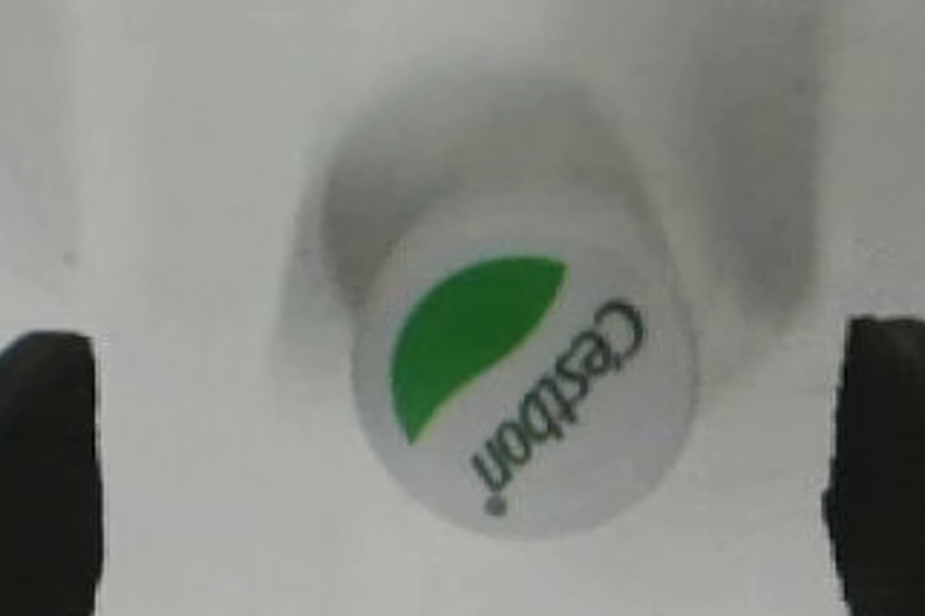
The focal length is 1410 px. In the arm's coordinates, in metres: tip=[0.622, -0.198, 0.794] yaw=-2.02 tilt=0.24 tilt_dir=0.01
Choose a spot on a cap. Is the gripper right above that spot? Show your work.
Cap: pixel (523, 372)
Spot straight below the gripper: (477, 411)
Offset right in the image ~ 0.005 m
Offset up in the image ~ 0.004 m
Image right, in the arm's axes = (cos(yaw), sin(yaw)) = (cos(-2.02), sin(-2.02)) = (-0.434, -0.901)
Image up, in the arm's axes = (-sin(yaw), cos(yaw)) = (0.901, -0.434)
Move = offset right * image right + offset up * image up = 0.005 * (-0.434, -0.901) + 0.004 * (0.901, -0.434) = (0.001, -0.006) m
Target = tip + move = (0.622, -0.198) + (0.001, -0.006) = (0.623, -0.204) m
Distance to move = sqrt(0.001**2 + (-0.006)**2) = 0.006 m
Lined up (within 0.02 m)? 0.006 < 0.02, so yes
